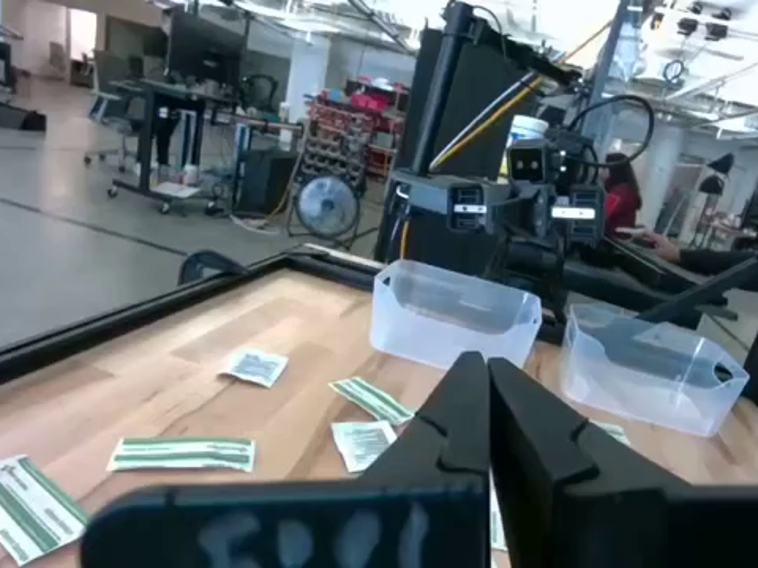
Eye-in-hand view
Q: Looking from the camera, where would a wedge on the green strip at (x=67, y=502) stop it from drifting sideways into the green-and-white strip at (x=185, y=452), left or right?
A: right
Q: Is it false that the green-and-white strip at (x=185, y=452) sits left of the photo's centre?
A: no
Q: Which side of centre would the green strip at (x=67, y=502) appear on in a copy of this photo wrongly mirrored left-to-right twice, right or left?
A: left
